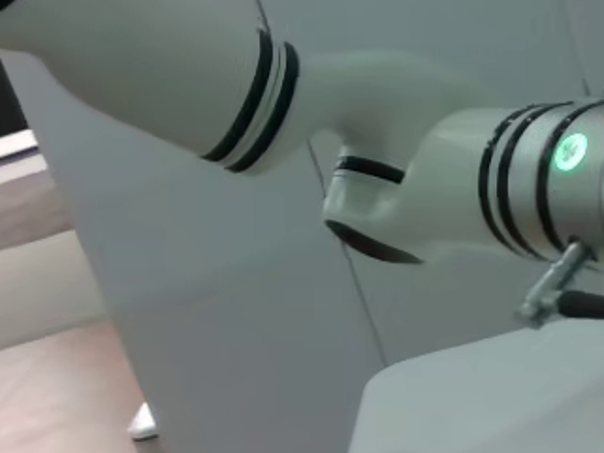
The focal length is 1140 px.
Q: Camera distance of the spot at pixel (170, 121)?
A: 461 millimeters
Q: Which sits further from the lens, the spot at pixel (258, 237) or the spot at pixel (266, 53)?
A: The spot at pixel (258, 237)
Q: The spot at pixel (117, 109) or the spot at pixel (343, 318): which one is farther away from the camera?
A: The spot at pixel (343, 318)
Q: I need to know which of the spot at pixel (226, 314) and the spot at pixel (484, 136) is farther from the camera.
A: The spot at pixel (226, 314)
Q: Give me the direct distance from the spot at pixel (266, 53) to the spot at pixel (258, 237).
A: 1023 millimeters
